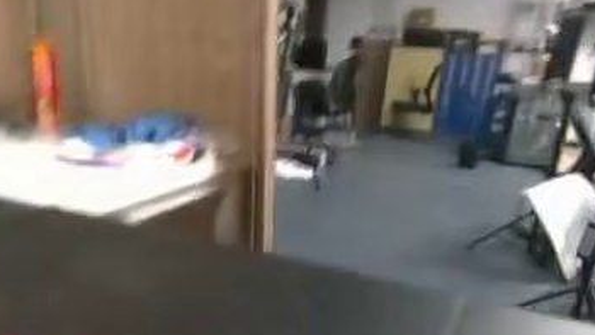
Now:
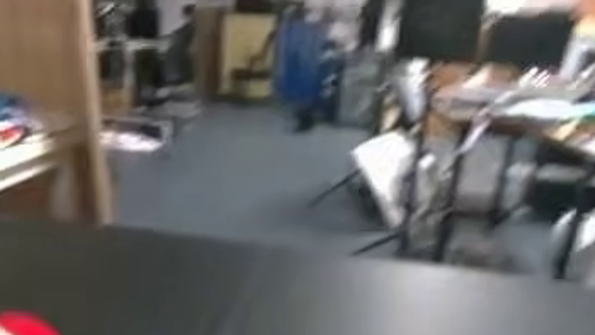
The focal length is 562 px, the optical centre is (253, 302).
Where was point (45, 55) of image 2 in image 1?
[224, 79]
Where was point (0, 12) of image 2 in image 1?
[188, 37]
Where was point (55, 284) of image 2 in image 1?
[224, 319]
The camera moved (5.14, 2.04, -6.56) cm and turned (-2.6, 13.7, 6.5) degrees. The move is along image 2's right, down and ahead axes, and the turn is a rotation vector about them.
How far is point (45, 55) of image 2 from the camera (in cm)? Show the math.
Same point in image 1: (224, 79)
Lens distortion: small
Without the rotation = (224, 79) rotated by (2.6, -13.7, -6.5) degrees = (54, 50)
Shift in x = 54 - 45 = 9 px, too small to triangulate
Depth by eye ~ 142.5 cm
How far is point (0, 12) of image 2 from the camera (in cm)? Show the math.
Same point in image 1: (188, 37)
Lens distortion: small
Without the rotation = (188, 37) rotated by (2.6, -13.7, -6.5) degrees = (7, 4)
Shift in y = 4 - 12 = -8 px, too small to triangulate
Depth by eye ~ 137.8 cm
